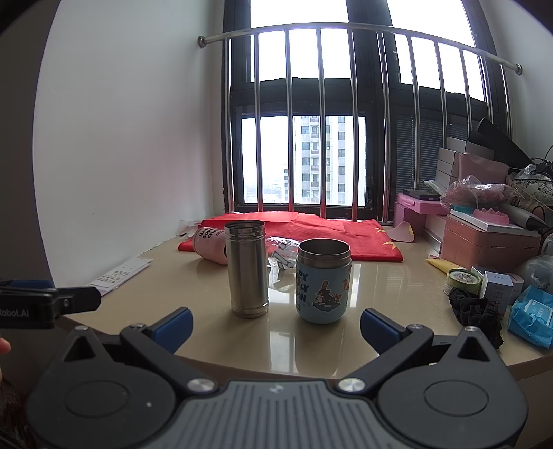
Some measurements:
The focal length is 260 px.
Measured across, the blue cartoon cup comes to 3.1 inches.
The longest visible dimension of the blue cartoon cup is 5.3 inches.
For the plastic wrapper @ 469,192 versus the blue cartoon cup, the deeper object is the plastic wrapper.
